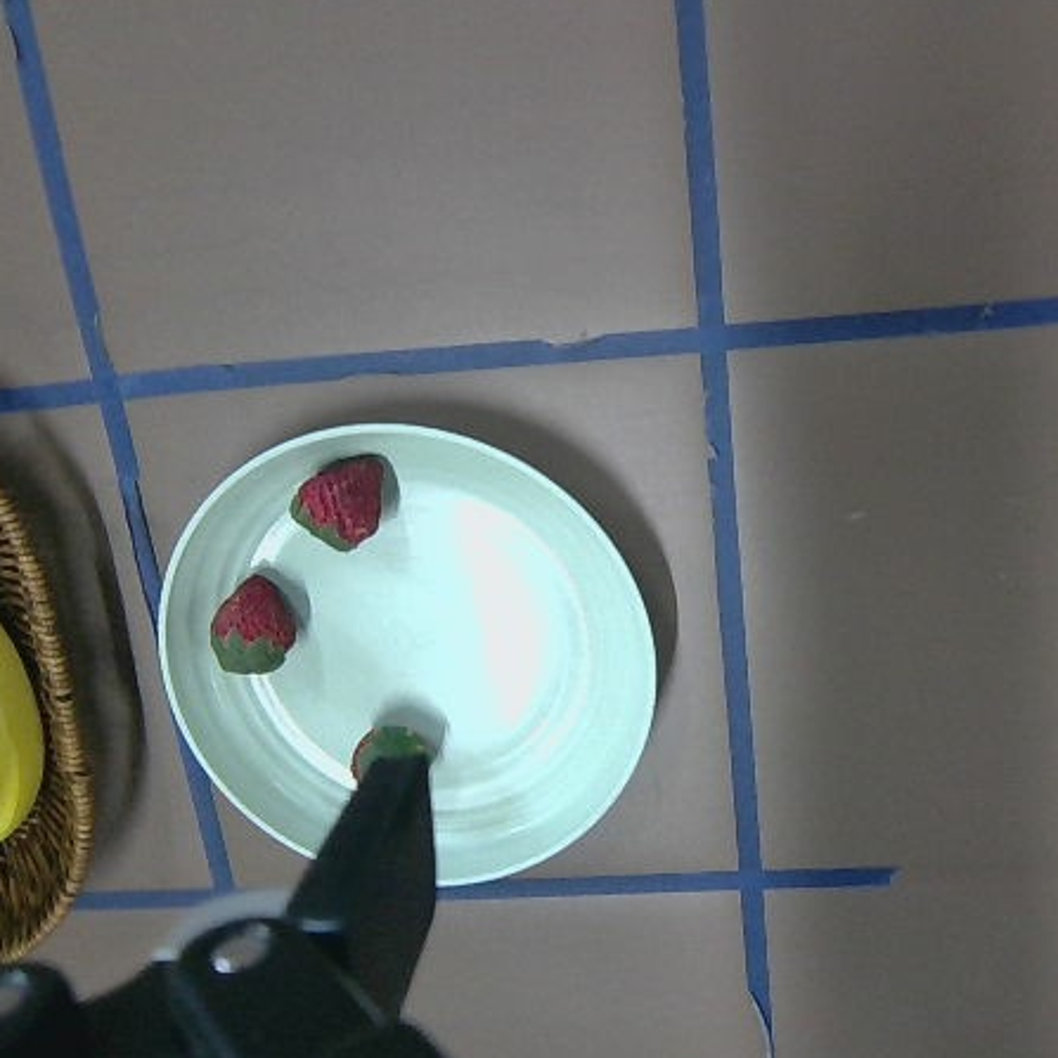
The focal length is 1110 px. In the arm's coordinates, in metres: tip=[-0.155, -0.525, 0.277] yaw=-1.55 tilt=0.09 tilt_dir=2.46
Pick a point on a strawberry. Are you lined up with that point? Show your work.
Strawberry: pixel (249, 626)
Going straight down, the gripper lands at: (765, 426)
Error right in the image ≈ -0.197 m
Error up in the image ≈ -0.072 m
Image right, in the arm's axes = (cos(yaw), sin(yaw)) = (cos(-1.55), sin(-1.55)) = (0.021, -1.000)
Image up, in the arm's axes = (-sin(yaw), cos(yaw)) = (1.000, 0.021)
Move = error right × image right + error up × image up = -0.197 × (0.021, -1.000) + (-0.072) × (1.000, 0.021) = (-0.076, 0.195) m
Goal = tip + move = (-0.155, -0.525) + (-0.076, 0.195) = (-0.231, -0.330) m
Length of the move = √((-0.076)² + 0.195²) = 0.209 m
Lined up (within 0.02 m)? 0.209 ≥ 0.02, so no
